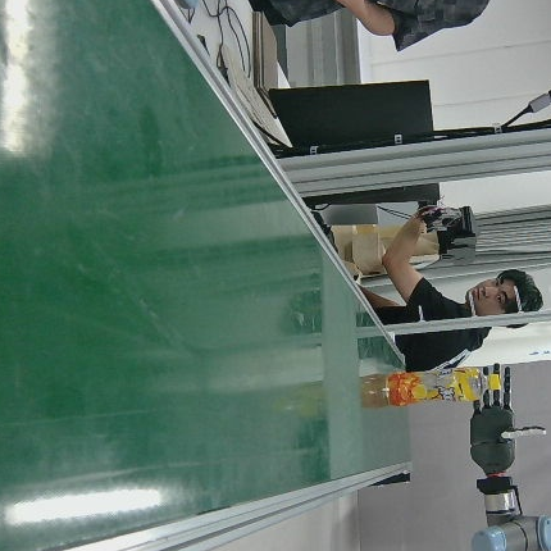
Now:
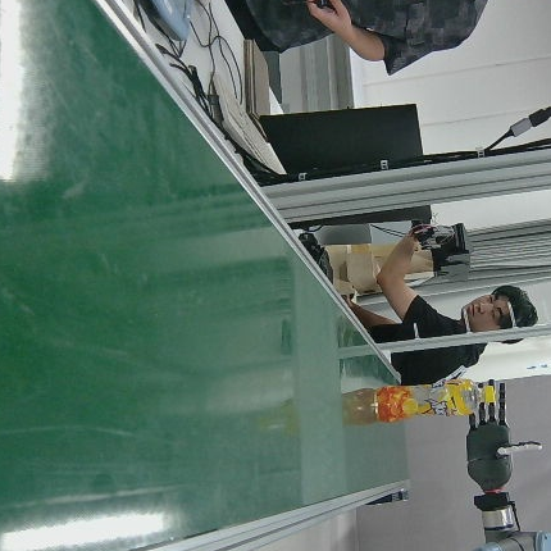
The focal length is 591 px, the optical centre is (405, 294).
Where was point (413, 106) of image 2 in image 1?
[425, 83]
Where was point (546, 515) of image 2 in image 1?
[547, 500]
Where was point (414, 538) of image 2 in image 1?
[415, 520]
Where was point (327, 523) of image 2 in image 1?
[329, 503]
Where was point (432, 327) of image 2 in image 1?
[436, 310]
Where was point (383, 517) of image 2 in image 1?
[384, 498]
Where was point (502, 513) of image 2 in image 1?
[505, 497]
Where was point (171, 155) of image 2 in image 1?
[186, 114]
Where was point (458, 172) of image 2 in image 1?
[473, 148]
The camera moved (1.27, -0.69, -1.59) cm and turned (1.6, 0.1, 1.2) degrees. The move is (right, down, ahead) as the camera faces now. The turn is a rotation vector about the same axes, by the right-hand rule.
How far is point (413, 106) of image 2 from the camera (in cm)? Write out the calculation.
Same point in image 1: (425, 83)
Lens distortion: small
Corrected for the turn = (425, 83) rotated by (-1.6, -0.1, -1.2) degrees = (420, 101)
Shift in x = 420 − 413 = 7 px, too small to triangulate
Depth ≈ 116.1 cm
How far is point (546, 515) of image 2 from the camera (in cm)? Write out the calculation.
Same point in image 1: (547, 500)
Lens distortion: small
Corrected for the turn = (547, 500) rotated by (-1.6, -0.1, -1.2) degrees = (552, 516)
Shift in x = 552 − 546 = 6 px, too small to triangulate
Depth ≈ 174.3 cm
